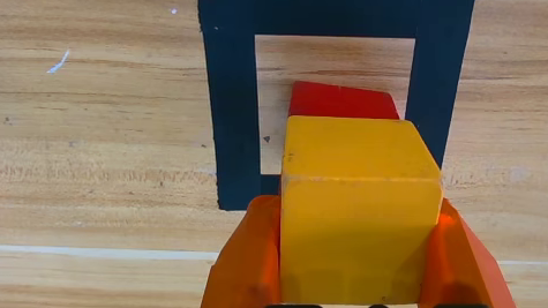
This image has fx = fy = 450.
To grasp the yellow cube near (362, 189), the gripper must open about 4.0 cm.
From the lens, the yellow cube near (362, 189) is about 11.4 cm away.
